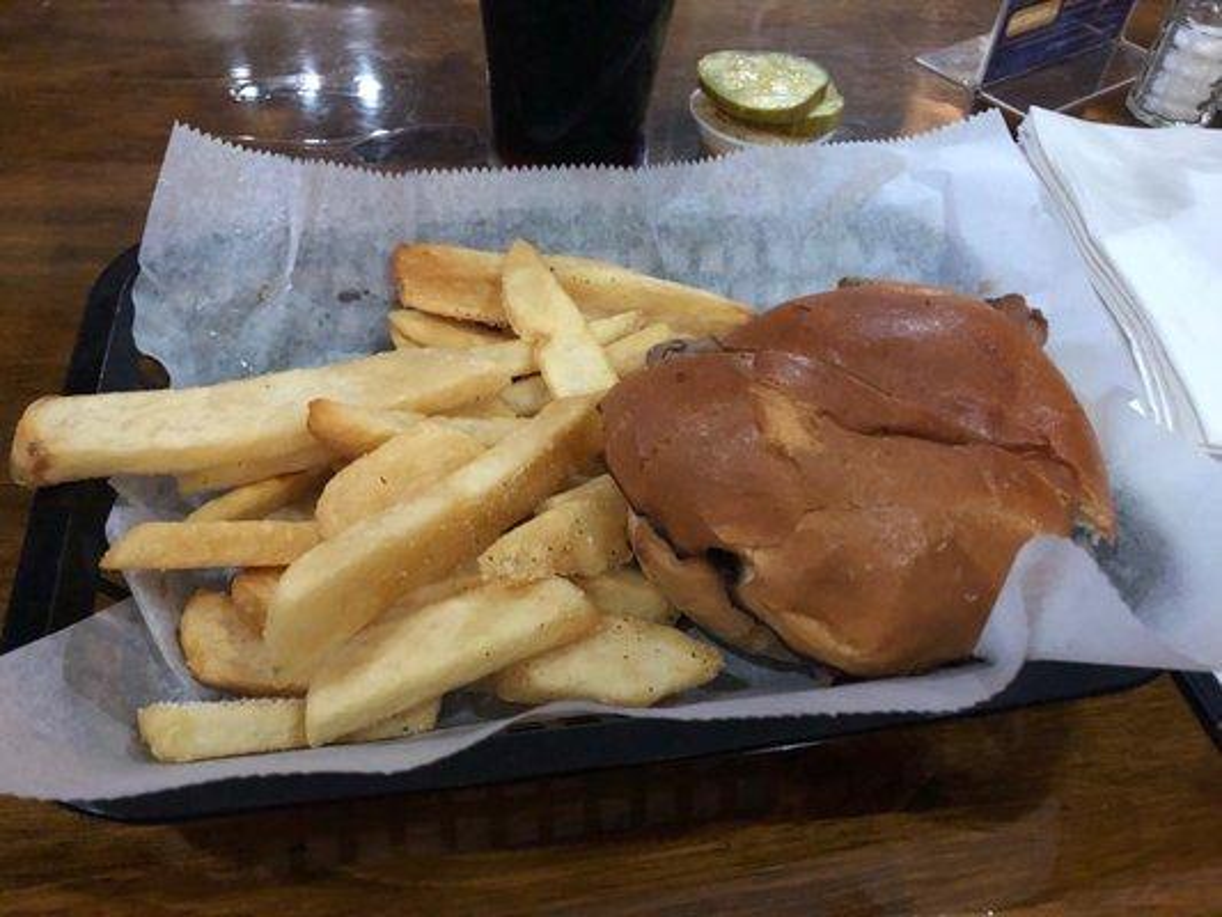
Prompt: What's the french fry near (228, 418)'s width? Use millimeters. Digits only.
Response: 18

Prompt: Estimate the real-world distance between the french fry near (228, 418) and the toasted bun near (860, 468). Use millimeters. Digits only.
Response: 152

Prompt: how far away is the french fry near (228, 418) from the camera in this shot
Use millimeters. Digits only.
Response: 408

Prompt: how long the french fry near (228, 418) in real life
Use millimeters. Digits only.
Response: 119

